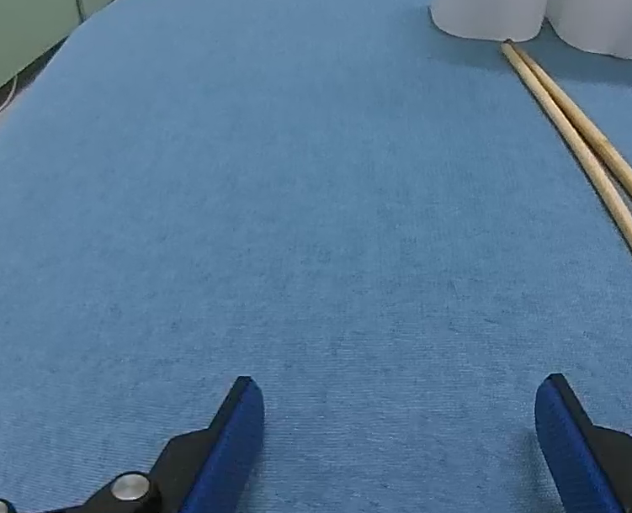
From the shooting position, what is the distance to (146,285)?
0.159 meters

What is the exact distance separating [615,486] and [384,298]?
9.1cm

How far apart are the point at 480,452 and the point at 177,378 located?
0.271ft

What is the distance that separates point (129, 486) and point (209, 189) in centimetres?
12.6

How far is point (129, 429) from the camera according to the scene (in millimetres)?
128

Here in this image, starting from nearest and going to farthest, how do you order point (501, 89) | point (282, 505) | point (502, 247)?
1. point (282, 505)
2. point (502, 247)
3. point (501, 89)

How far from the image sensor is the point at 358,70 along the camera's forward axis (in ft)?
0.782

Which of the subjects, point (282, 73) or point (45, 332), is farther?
point (282, 73)

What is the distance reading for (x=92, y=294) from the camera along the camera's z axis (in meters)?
0.158

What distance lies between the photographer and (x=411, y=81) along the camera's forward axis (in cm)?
22.9

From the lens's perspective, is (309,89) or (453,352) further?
(309,89)

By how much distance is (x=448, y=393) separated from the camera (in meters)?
0.130

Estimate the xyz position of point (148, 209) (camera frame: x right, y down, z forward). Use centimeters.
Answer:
(-6.1, -1.7, 18.1)

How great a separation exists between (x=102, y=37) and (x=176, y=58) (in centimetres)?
7.8

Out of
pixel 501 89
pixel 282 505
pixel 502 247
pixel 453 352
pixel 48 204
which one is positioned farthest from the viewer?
pixel 501 89

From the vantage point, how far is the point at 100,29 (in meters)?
0.301

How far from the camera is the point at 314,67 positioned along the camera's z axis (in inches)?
9.51

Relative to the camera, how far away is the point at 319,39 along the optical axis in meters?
0.263

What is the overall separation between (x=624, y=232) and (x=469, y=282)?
0.213ft

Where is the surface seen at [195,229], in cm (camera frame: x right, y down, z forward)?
(-4.1, -0.9, 17.3)

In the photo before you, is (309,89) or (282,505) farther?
(309,89)

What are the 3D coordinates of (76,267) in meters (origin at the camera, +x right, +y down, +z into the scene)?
(-0.084, 0.004, 0.166)

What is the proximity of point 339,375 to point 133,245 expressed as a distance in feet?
0.279
